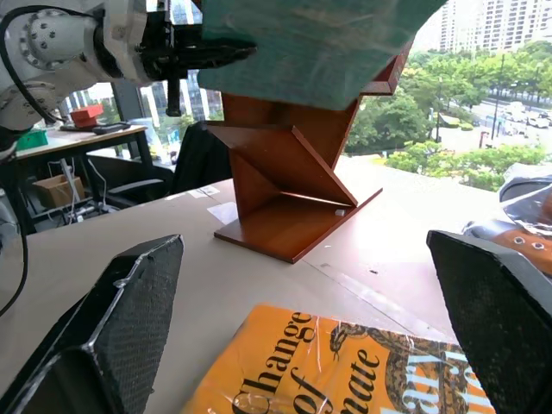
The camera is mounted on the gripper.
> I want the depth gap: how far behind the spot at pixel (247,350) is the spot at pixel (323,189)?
11.1 in
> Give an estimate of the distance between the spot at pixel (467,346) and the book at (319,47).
11.3 in
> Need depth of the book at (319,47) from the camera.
12.1 in
